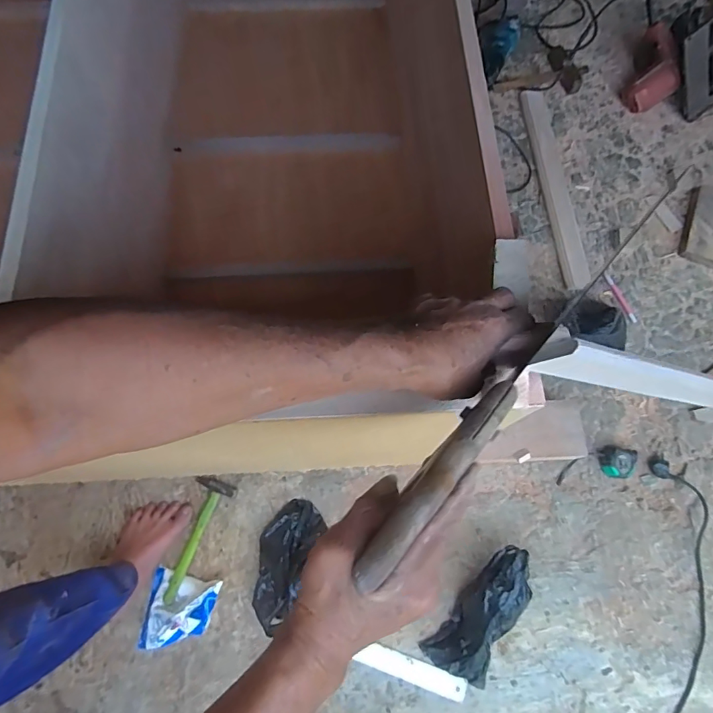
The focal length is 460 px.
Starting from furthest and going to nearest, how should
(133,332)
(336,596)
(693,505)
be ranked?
1. (693,505)
2. (336,596)
3. (133,332)

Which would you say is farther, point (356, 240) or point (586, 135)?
point (586, 135)

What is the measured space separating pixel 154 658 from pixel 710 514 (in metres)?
1.164

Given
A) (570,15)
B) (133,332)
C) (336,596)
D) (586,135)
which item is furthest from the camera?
(570,15)

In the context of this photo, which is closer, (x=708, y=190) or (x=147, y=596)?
(x=147, y=596)

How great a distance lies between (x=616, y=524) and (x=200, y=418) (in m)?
1.002

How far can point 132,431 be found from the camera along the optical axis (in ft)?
0.774

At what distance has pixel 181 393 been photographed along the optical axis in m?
0.241

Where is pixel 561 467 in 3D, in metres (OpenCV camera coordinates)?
(0.448, 0.243, 1.008)

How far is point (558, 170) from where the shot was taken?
1.276 meters

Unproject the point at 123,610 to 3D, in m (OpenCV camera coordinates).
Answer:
(-0.452, 0.492, 0.876)

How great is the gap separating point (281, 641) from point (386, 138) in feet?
3.693

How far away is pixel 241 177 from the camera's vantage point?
112.8cm

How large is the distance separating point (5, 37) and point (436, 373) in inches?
64.73

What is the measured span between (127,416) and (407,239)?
2.908 feet

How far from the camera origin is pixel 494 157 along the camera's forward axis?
53.6 centimetres

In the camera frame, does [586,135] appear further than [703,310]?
Yes

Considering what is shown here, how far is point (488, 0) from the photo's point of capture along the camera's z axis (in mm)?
1483

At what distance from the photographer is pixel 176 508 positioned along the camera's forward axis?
3.096 feet

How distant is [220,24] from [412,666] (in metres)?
1.677

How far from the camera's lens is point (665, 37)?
1.260 metres

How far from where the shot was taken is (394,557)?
273mm

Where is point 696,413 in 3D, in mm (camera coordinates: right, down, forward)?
(770, 129, 1050)
